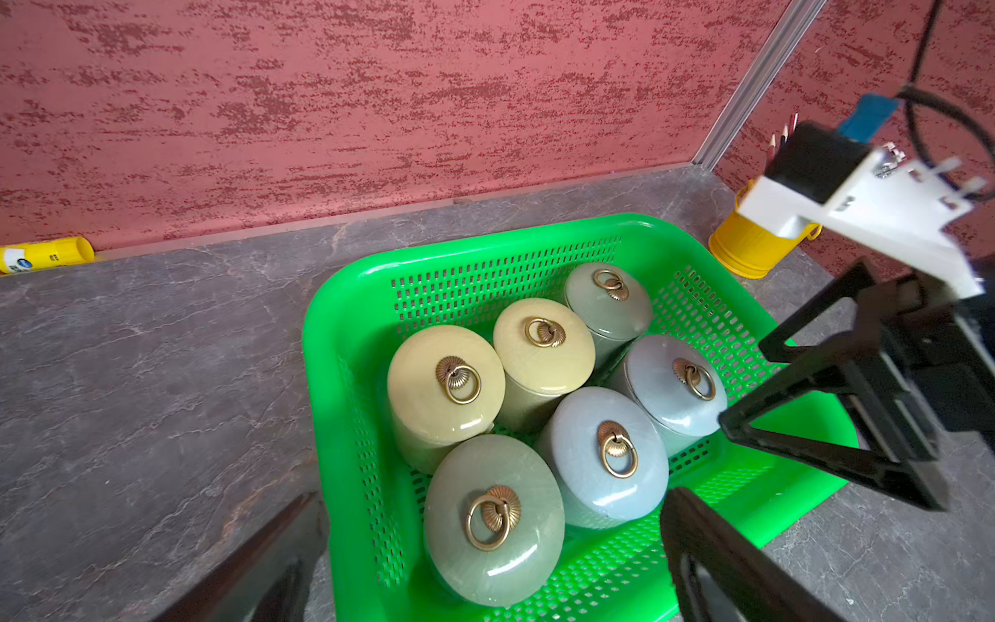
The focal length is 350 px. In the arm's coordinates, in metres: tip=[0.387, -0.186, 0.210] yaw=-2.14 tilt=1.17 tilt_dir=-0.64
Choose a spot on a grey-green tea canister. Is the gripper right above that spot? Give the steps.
Grey-green tea canister: pixel (494, 518)
Going straight down, the gripper lands at: (456, 558)
Error right in the picture ≈ 0.018 m
Error up in the picture ≈ 0.016 m
Picture right, in the arm's axes = (cos(yaw), sin(yaw)) = (cos(-2.14), sin(-2.14)) = (-0.539, -0.842)
Picture up, in the arm's axes = (-sin(yaw), cos(yaw)) = (0.842, -0.539)
Move = error right × picture right + error up × picture up = 0.018 × (-0.539, -0.842) + 0.016 × (0.842, -0.539) = (0.004, -0.024) m
Target = tip + move = (0.387, -0.186) + (0.004, -0.024) = (0.391, -0.210) m
Distance to move = √(0.004² + (-0.024)²) = 0.024 m
Lined up (within 0.02 m)? 0.024 ≥ 0.02, so no
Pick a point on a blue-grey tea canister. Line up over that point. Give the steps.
Blue-grey tea canister: pixel (672, 382)
Going straight down, the gripper lands at: (456, 558)
Error right in the picture ≈ 0.157 m
Error up in the picture ≈ 0.107 m
Picture right, in the arm's axes = (cos(yaw), sin(yaw)) = (cos(-2.14), sin(-2.14)) = (-0.539, -0.842)
Picture up, in the arm's axes = (-sin(yaw), cos(yaw)) = (0.842, -0.539)
Move = error right × picture right + error up × picture up = 0.157 × (-0.539, -0.842) + 0.107 × (0.842, -0.539) = (0.005, -0.190) m
Target = tip + move = (0.387, -0.186) + (0.005, -0.190) = (0.392, -0.376) m
Distance to move = √(0.005² + (-0.190)²) = 0.190 m
Lined up before moving (within 0.02 m)? 0.190 ≥ 0.02, so no
